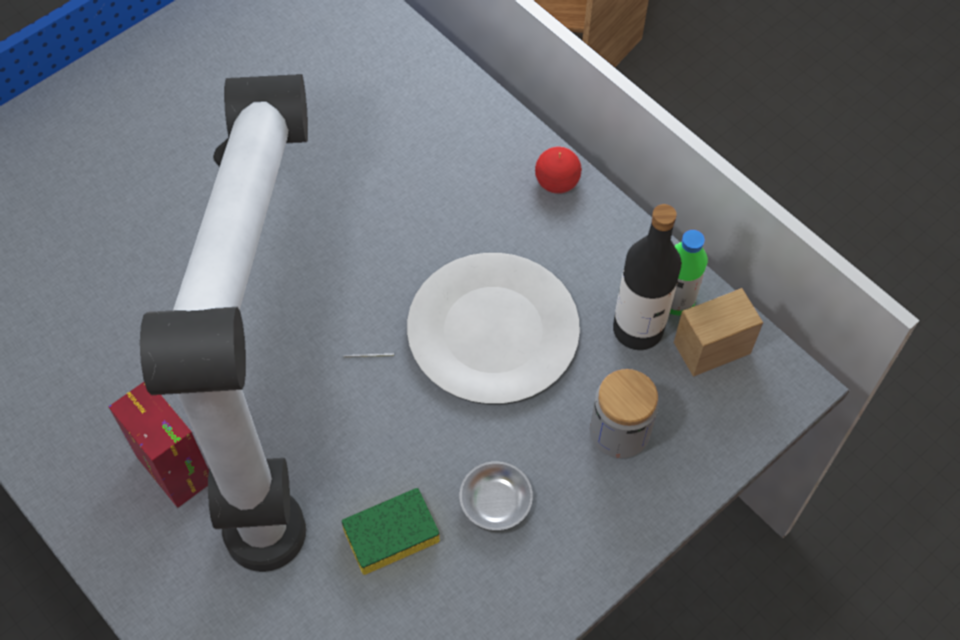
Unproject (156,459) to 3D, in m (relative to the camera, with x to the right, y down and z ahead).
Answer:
(-0.409, 0.176, 1.647)

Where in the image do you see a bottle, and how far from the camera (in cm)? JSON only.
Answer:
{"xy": [648, 284], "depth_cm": 174.9}

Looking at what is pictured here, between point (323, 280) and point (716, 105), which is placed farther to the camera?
point (716, 105)

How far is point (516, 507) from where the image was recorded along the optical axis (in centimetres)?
178.4

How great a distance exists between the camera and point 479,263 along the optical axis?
6.453 feet

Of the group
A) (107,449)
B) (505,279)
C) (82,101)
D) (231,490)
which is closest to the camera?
(231,490)

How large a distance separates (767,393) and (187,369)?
36.42 inches

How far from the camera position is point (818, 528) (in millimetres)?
2562

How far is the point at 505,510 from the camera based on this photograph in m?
1.783

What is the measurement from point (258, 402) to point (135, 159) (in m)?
0.486

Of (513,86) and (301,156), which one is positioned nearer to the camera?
(301,156)

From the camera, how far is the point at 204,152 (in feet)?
6.828

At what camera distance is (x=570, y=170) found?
199.6 centimetres

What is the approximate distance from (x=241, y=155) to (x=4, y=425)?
2.097 feet

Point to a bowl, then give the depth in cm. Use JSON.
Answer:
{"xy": [496, 495], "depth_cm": 179.4}

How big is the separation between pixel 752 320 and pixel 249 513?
74.1cm

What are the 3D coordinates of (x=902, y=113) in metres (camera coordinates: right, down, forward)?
(0.994, -0.486, 3.067)

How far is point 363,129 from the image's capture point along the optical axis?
2.106 metres

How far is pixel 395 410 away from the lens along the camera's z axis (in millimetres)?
1861
